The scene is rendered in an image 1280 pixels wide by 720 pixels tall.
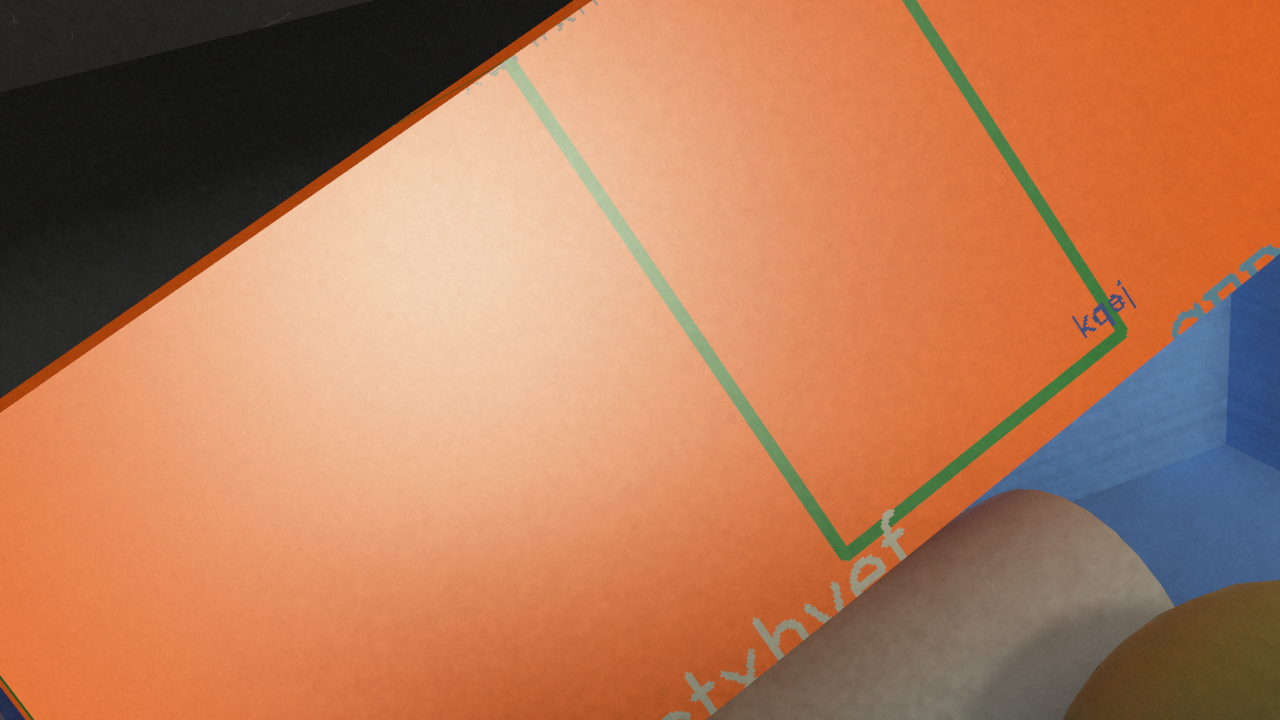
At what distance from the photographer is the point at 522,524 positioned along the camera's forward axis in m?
0.278

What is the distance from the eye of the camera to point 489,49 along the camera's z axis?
2.692 feet

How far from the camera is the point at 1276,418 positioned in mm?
480

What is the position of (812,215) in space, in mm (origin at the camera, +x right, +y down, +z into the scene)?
(22, -18, 290)

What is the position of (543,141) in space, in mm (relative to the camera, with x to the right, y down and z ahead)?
(-12, -27, 279)

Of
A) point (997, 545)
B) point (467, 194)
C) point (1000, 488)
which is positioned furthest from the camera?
point (1000, 488)

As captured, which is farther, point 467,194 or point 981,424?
point 981,424

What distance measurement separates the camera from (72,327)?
61.3 centimetres

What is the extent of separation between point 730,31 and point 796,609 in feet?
0.241

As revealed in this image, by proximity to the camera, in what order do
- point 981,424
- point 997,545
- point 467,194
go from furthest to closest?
1. point 997,545
2. point 981,424
3. point 467,194

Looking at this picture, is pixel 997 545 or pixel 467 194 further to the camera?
pixel 997 545

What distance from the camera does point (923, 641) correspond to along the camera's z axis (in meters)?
0.320

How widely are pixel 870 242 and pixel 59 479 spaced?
0.105 metres

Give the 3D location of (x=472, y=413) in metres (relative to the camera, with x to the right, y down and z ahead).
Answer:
(-0.020, 0.006, 0.276)

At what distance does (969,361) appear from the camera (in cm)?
29.6

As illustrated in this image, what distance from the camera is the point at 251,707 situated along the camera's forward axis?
0.268 metres

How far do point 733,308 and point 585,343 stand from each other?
0.78 inches

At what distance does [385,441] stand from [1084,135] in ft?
0.334

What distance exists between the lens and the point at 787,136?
28.9cm

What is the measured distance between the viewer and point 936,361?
295 mm

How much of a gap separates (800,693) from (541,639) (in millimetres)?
50
